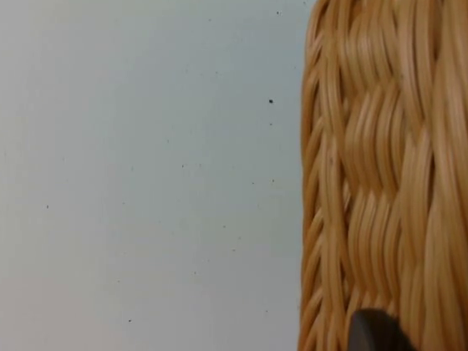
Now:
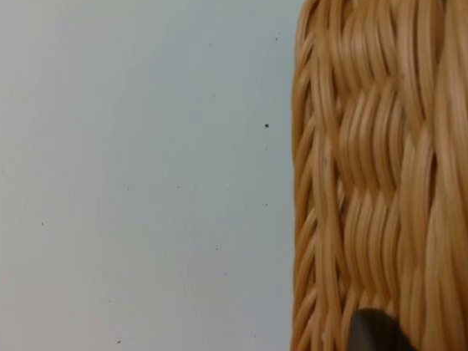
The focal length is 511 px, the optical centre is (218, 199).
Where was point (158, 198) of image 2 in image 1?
[162, 177]
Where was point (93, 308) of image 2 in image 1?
[101, 289]
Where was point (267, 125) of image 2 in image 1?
[271, 101]
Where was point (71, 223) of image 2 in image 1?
[76, 205]
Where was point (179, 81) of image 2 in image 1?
[180, 57]
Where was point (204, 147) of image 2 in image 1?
[208, 124]
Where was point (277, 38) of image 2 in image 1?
[279, 10]
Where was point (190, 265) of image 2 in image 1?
[198, 243]
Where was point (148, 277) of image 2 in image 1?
[155, 256]
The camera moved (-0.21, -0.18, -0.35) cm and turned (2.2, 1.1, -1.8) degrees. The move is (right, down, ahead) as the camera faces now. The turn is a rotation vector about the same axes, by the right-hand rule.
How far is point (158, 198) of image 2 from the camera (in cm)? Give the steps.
Match in image 1: (162, 177)
Lens distortion: small
Corrected for the turn = (162, 177) rotated by (-2.2, -1.1, 1.8) degrees = (153, 195)
Shift in x = 153 - 158 = -5 px, too small to triangulate
Estimated depth: about 27.1 cm
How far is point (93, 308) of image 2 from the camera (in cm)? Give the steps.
Match in image 1: (101, 289)
Lens distortion: small
Corrected for the turn = (101, 289) rotated by (-2.2, -1.1, 1.8) degrees = (87, 306)
Shift in x = 87 - 93 = -6 px, too small to triangulate
Estimated depth: about 24.6 cm
